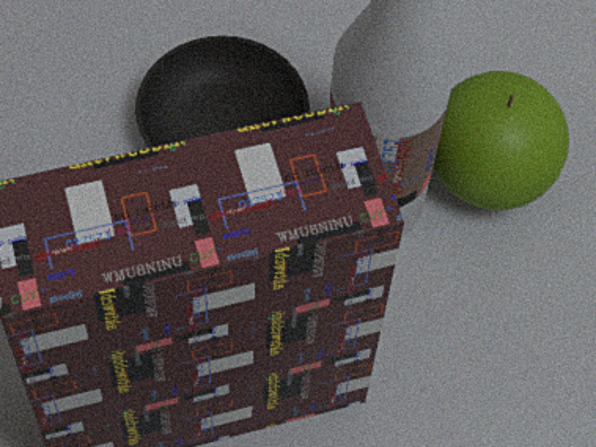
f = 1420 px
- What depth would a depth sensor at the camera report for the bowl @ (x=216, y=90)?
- 841 millimeters
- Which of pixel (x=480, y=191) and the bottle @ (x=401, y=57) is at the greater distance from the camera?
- pixel (x=480, y=191)
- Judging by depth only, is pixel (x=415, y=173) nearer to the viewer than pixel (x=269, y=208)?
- no
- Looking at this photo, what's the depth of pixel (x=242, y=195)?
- 578 millimeters
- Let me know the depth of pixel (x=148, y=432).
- 703 millimeters
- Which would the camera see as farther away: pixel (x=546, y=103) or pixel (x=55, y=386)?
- pixel (x=546, y=103)
